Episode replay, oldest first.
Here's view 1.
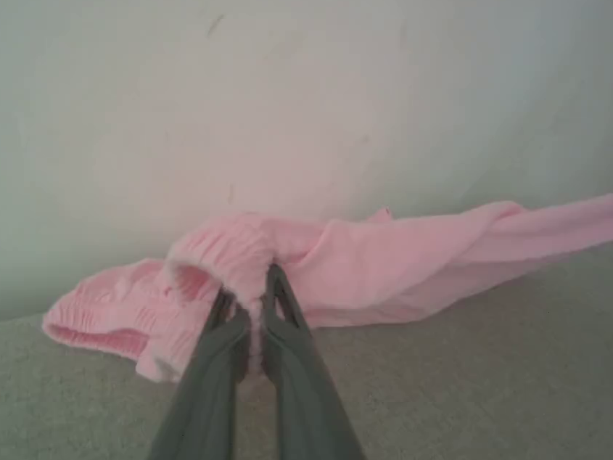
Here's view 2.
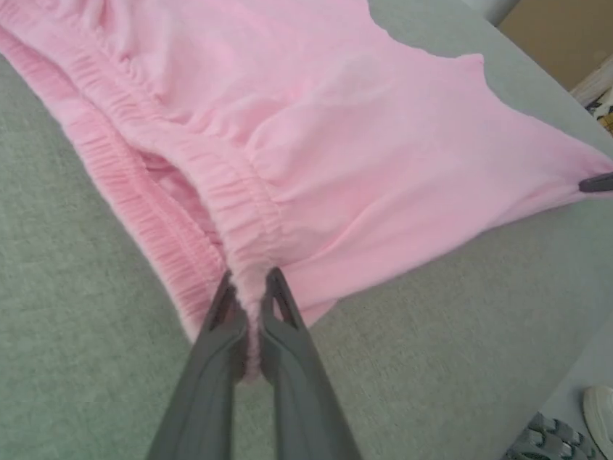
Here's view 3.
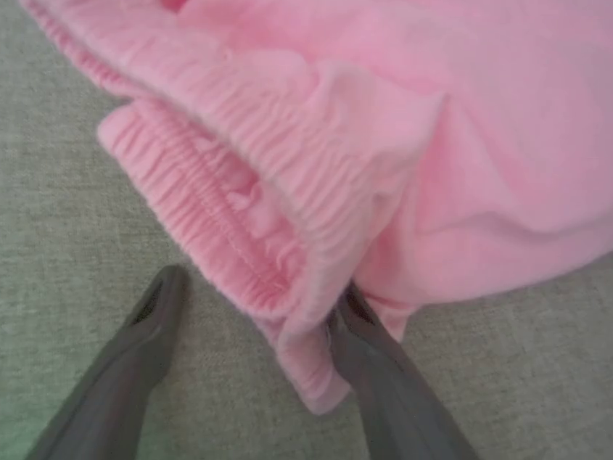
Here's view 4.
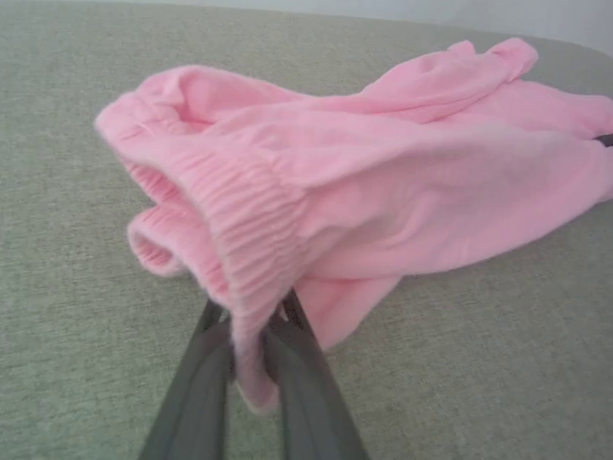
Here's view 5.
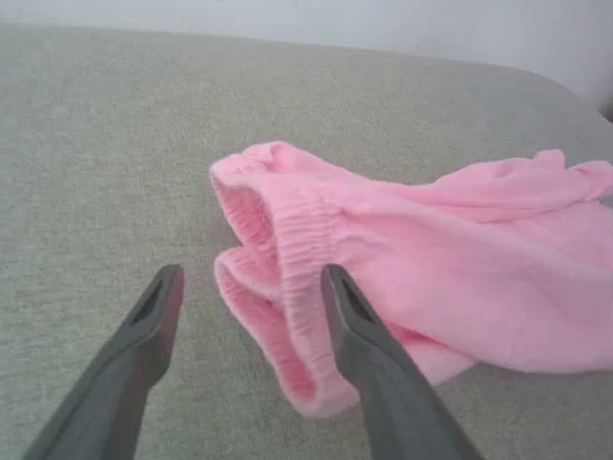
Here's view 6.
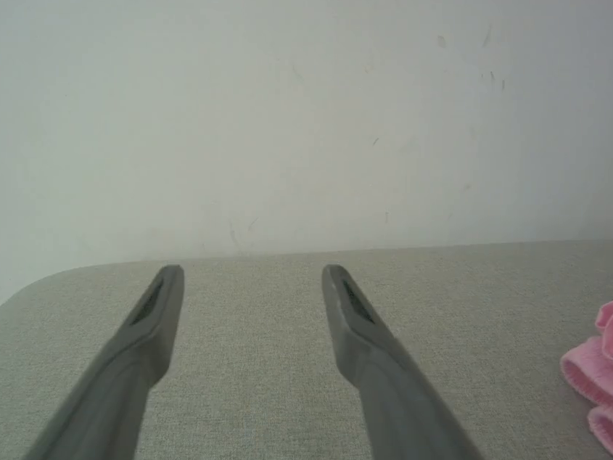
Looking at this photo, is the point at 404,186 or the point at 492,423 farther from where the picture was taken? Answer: The point at 404,186.
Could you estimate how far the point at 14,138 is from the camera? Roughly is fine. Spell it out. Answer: Fifty-two centimetres.
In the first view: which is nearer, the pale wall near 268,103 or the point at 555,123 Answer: The pale wall near 268,103.
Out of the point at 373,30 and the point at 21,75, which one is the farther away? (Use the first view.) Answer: The point at 373,30.
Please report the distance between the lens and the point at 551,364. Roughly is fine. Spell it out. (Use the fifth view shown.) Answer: Eighteen centimetres.
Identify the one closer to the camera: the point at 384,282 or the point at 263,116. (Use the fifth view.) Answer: The point at 384,282.
